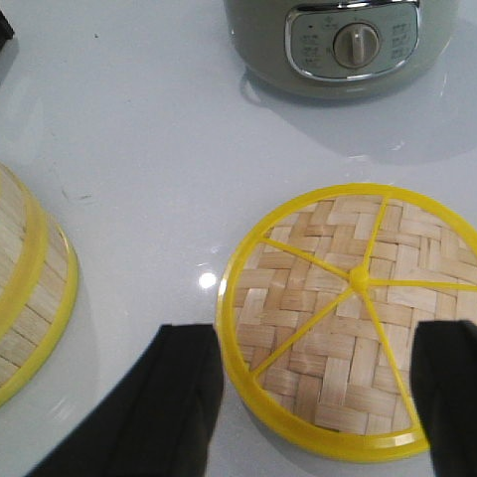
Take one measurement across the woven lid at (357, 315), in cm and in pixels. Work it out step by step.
True size ~ 22.0 cm
Edges: (269, 425), (445, 207)
Size in the image = sqrt((445 - 269)**2 + (425 - 207)**2) = 280 px
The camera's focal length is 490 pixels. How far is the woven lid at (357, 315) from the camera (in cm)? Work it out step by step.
Distance from the camera = focal length * true size / size in the image = 490 * 22.0 / 280 = 38.5 cm
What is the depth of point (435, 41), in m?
0.48
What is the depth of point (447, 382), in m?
0.09
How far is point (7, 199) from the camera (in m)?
0.34
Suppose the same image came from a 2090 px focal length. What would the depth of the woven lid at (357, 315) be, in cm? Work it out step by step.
Distance from the camera = focal length * true size / size in the image = 2090 * 22.0 / 280 = 164.2 cm
